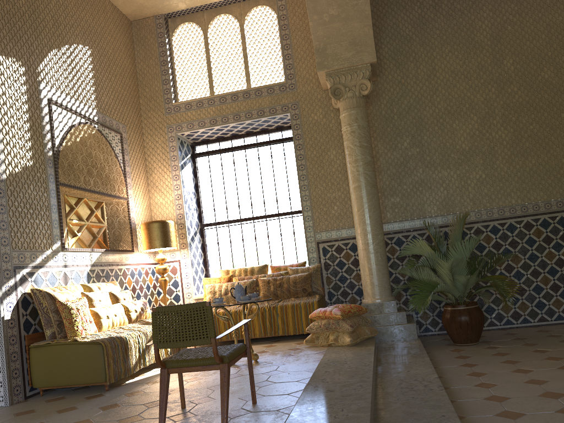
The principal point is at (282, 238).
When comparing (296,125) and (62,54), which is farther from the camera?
(296,125)

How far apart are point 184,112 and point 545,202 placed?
8294 millimetres

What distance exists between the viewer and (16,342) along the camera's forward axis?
701 centimetres

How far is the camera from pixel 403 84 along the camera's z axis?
35.3ft

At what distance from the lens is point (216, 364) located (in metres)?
4.85

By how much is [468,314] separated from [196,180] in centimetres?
736

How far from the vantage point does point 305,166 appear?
11108mm

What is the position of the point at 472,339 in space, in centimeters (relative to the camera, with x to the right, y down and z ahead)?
(347, 183, 887)

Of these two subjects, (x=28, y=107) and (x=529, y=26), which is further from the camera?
(x=529, y=26)

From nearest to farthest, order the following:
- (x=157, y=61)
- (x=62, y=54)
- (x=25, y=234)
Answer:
(x=25, y=234)
(x=62, y=54)
(x=157, y=61)

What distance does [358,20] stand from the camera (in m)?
9.66

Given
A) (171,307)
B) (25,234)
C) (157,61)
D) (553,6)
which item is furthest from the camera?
(157,61)

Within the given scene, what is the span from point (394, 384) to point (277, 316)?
3.90 meters

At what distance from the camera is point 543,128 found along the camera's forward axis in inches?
399

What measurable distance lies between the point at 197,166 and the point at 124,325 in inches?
216

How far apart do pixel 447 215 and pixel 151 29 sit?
834cm

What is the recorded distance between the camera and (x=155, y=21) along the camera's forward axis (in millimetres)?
11988

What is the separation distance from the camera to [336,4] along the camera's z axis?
31.1 ft

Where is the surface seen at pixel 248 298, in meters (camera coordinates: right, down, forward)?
(-0.52, 0.94, 7.61)

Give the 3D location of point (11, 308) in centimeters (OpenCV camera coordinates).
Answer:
(-389, 100, 701)

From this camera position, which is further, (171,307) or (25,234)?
(25,234)

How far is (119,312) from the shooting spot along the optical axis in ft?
27.4

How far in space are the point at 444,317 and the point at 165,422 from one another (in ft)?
19.7
